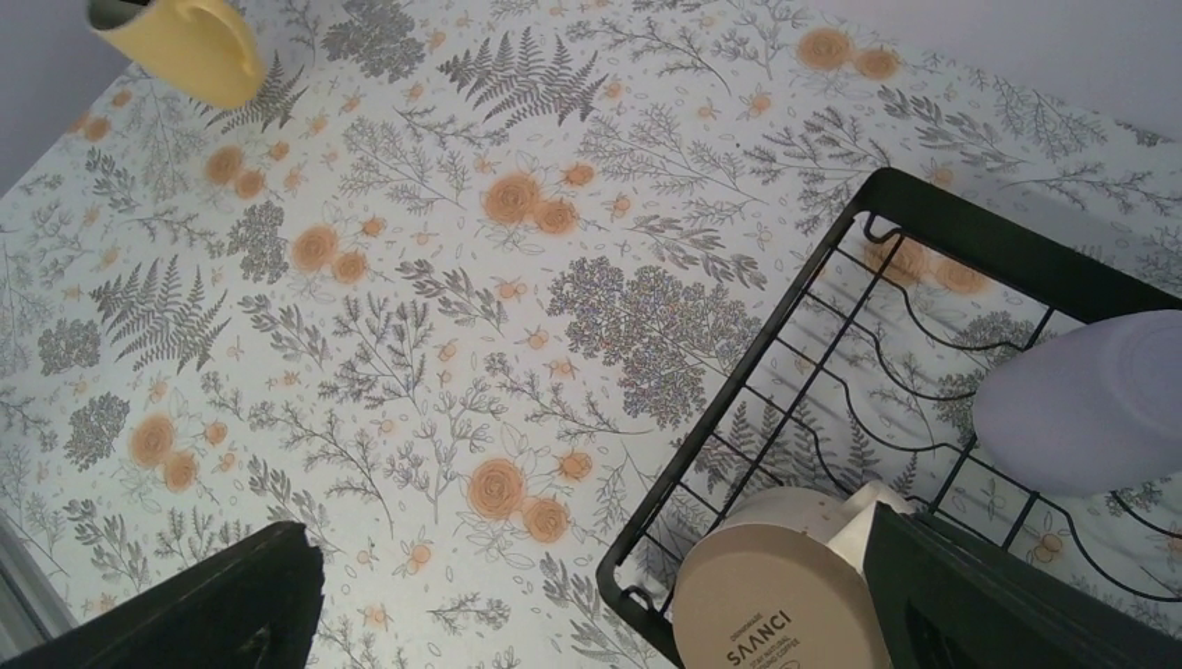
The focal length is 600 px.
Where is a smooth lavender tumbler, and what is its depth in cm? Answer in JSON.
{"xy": [1076, 407], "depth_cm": 24.9}
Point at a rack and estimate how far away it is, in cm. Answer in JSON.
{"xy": [876, 349], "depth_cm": 35.9}
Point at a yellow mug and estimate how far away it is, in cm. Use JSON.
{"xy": [186, 38], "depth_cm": 45.2}
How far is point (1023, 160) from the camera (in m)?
0.397
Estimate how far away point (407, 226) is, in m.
0.482
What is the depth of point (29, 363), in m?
0.519
